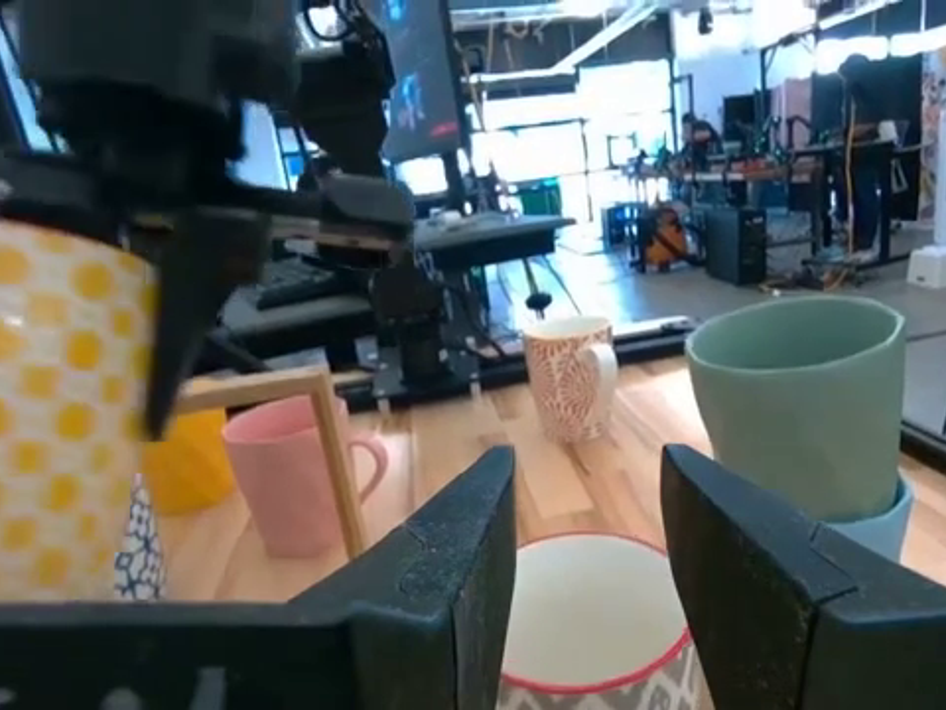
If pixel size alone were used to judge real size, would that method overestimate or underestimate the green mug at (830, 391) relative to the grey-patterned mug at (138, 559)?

overestimate

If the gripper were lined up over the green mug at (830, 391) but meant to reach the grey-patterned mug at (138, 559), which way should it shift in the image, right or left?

left

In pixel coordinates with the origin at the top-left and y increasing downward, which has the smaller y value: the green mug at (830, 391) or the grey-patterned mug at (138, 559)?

the green mug

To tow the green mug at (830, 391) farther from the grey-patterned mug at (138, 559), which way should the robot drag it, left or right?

right

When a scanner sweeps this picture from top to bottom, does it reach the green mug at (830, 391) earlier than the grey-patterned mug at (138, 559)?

yes

